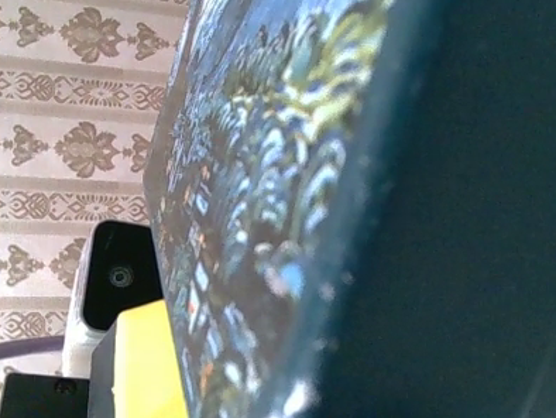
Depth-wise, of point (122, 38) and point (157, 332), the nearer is point (157, 332).
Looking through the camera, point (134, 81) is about 0.70 metres away.
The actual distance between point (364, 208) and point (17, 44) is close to 0.73 metres.
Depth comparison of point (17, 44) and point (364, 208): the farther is point (17, 44).
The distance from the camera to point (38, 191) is 0.67 metres.
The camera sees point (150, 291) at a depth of 0.20 metres.
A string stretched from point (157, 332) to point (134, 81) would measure 0.64 metres.
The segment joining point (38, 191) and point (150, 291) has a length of 0.53 metres.
